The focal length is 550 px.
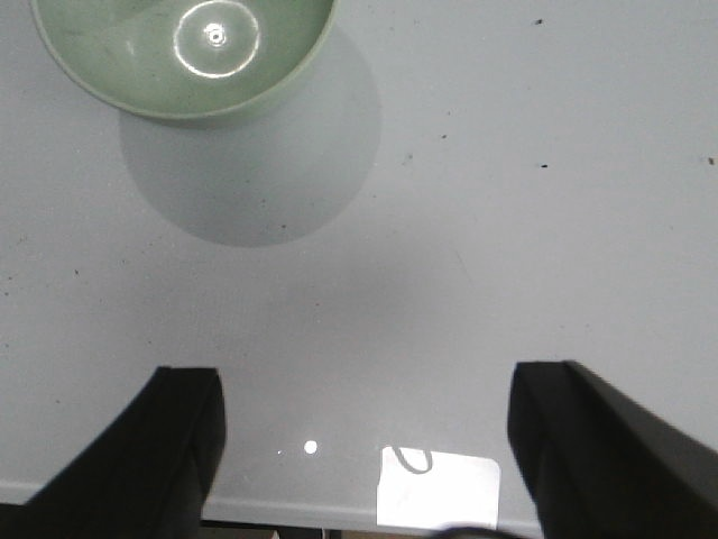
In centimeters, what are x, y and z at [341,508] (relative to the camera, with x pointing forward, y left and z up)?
(26.7, 0.7, -12.1)

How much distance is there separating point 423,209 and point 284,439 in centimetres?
13.6

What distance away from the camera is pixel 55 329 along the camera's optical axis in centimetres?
27.6

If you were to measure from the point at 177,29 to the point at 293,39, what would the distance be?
0.206 feet

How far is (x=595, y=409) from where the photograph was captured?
0.091m

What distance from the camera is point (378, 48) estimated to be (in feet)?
1.000

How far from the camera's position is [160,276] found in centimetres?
28.1

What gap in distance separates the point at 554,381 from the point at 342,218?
19.8cm

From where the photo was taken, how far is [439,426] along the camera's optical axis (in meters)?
0.275

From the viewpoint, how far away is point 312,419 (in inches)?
10.77

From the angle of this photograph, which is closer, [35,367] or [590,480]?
[590,480]

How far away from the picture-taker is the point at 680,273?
290 mm

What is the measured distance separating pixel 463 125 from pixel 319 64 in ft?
0.280

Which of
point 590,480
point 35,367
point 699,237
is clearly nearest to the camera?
point 590,480

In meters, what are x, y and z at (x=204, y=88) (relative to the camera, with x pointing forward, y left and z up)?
(0.298, 0.081, 0.090)

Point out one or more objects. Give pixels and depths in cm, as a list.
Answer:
- green bowl [184, 55]: 30.0 cm

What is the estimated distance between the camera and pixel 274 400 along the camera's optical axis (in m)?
0.274
